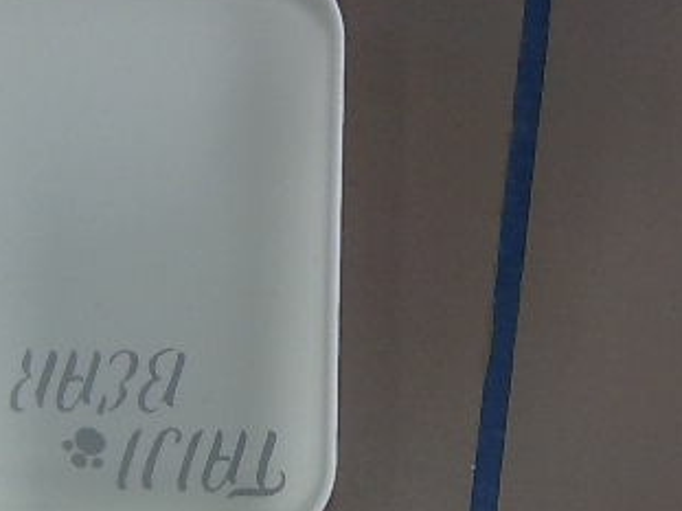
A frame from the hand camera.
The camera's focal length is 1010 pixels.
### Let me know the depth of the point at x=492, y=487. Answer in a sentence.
Seen from the camera, the point at x=492, y=487 lies at a depth of 38.3cm.

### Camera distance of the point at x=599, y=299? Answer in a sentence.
The camera sees the point at x=599, y=299 at a depth of 38.0cm.

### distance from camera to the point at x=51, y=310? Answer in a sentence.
The camera's distance to the point at x=51, y=310 comes out to 38.9cm.

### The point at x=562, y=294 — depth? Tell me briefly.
The depth of the point at x=562, y=294 is 38.1cm.

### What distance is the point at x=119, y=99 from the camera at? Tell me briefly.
The point at x=119, y=99 is at a depth of 38.6cm.

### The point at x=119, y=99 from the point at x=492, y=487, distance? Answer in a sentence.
The direct distance between the point at x=119, y=99 and the point at x=492, y=487 works out to 20.4cm.

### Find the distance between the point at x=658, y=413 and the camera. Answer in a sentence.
Seen from the camera, the point at x=658, y=413 lies at a depth of 38.0cm.

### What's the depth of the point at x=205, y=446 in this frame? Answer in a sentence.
The photo places the point at x=205, y=446 at a depth of 38.6cm.

